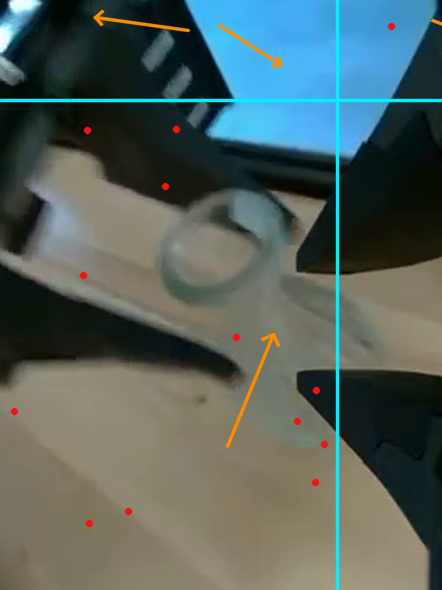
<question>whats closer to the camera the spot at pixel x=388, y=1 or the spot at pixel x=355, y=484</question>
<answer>The spot at pixel x=355, y=484 is in front.</answer>
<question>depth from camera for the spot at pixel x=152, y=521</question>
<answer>Roughly 24 cm from the viewpoint.</answer>
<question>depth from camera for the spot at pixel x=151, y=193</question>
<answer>Somewhere near 19 cm.</answer>
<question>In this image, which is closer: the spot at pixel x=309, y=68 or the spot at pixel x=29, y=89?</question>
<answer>That's the spot at pixel x=29, y=89.</answer>
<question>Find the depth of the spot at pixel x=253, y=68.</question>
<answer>183 cm, roughly.</answer>
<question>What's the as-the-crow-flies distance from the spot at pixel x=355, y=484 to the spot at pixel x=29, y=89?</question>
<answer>Estimated: 18 cm.</answer>
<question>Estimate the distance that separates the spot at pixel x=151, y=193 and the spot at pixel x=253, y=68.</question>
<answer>I'd say 178 cm.</answer>
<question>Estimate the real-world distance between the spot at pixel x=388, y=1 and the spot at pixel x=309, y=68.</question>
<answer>Close to 29 cm.</answer>
